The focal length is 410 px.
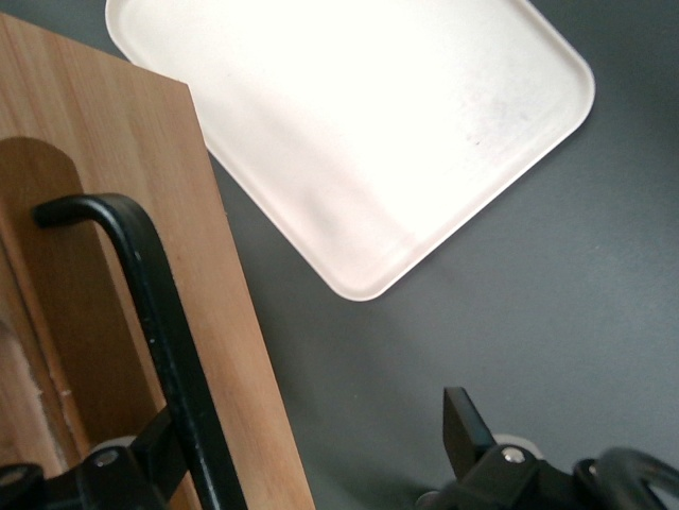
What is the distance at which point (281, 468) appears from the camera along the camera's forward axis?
21.5cm

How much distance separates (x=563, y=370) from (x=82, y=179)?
1.237 feet

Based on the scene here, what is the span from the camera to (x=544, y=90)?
313mm

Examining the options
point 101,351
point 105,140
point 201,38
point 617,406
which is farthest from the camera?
point 201,38

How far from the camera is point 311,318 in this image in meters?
0.409

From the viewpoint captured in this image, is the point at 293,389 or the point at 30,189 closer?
the point at 30,189

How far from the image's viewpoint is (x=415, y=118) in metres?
0.342

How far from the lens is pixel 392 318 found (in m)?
0.386

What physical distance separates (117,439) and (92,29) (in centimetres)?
44.1

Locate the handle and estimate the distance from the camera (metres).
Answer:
[159,319], 0.112 metres

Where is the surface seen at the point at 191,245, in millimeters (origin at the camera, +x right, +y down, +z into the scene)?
(-72, -4, 192)

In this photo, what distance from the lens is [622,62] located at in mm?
297

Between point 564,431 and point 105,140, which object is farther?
point 564,431

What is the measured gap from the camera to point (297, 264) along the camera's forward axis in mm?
401

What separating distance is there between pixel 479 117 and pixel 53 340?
1.040 feet

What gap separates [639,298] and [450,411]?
291 mm

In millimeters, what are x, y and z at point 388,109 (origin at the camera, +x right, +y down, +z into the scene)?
(38, -124, 347)

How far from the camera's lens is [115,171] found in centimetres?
15.9
